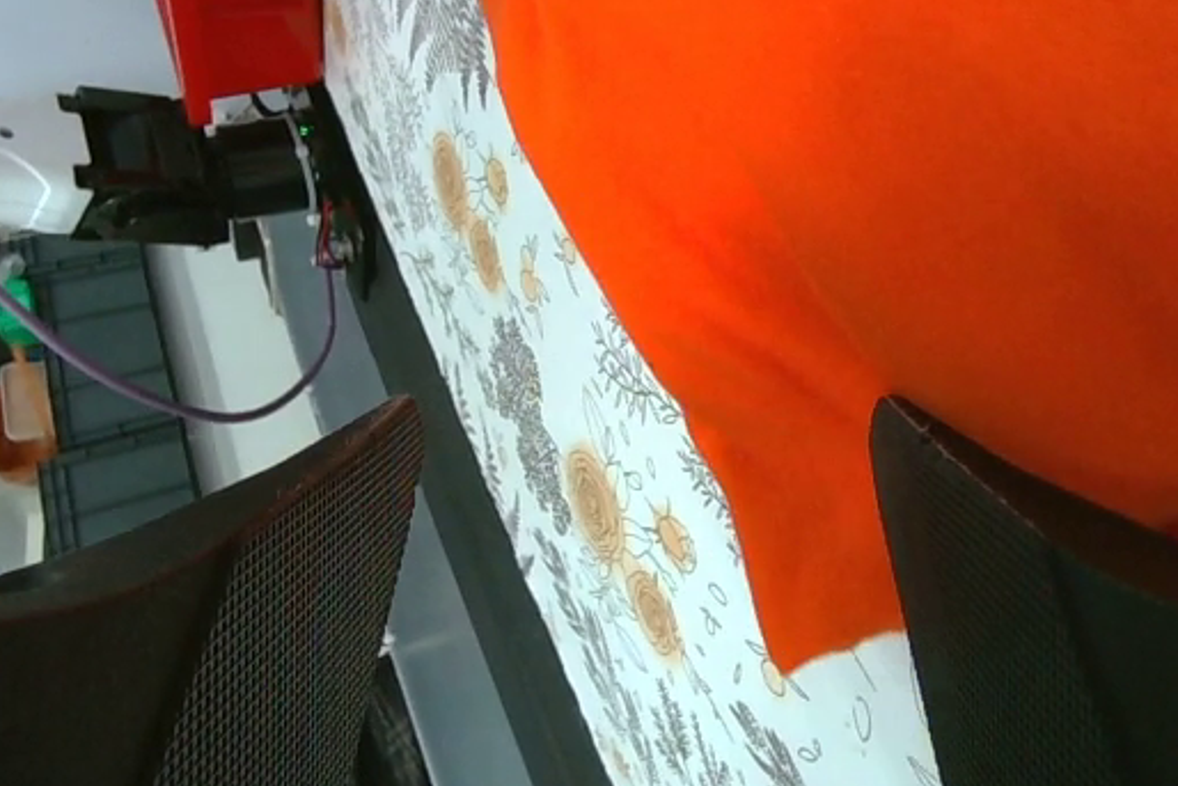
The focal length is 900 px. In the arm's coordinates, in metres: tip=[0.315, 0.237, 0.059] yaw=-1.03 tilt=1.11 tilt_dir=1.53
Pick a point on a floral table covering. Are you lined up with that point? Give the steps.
Floral table covering: at (727, 748)
Going straight down, the gripper lands at: (777, 377)
Gap right in the picture ≈ -0.039 m
Gap up in the picture ≈ -0.137 m
Picture right, in the arm's axes = (cos(yaw), sin(yaw)) = (cos(-1.03), sin(-1.03)) = (0.515, -0.857)
Picture up, in the arm's axes = (-sin(yaw), cos(yaw)) = (0.857, 0.515)
Move = gap right × picture right + gap up × picture up = -0.039 × (0.515, -0.857) + (-0.137) × (0.857, 0.515) = (-0.137, -0.037) m
Goal = tip + move = (0.315, 0.237) + (-0.137, -0.037) = (0.178, 0.200) m
Length of the move = √((-0.137)² + (-0.037)²) = 0.142 m
Lined up (within 0.02 m)? 0.142 ≥ 0.02, so no
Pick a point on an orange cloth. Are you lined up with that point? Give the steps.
Orange cloth: at (945, 69)
Going straight down, the gripper lands at: (777, 377)
Gap right in the picture ≈ 0.027 m
Gap up in the picture ≈ 0.057 m
Picture right, in the arm's axes = (cos(yaw), sin(yaw)) = (cos(-1.03), sin(-1.03)) = (0.515, -0.857)
Picture up, in the arm's axes = (-sin(yaw), cos(yaw)) = (0.857, 0.515)
Move = gap right × picture right + gap up × picture up = 0.027 × (0.515, -0.857) + 0.057 × (0.857, 0.515) = (0.063, 0.006) m
Goal = tip + move = (0.315, 0.237) + (0.063, 0.006) = (0.378, 0.243) m
Length of the move = √(0.063² + 0.006²) = 0.063 m
Lined up (within 0.02 m)? 0.063 ≥ 0.02, so no
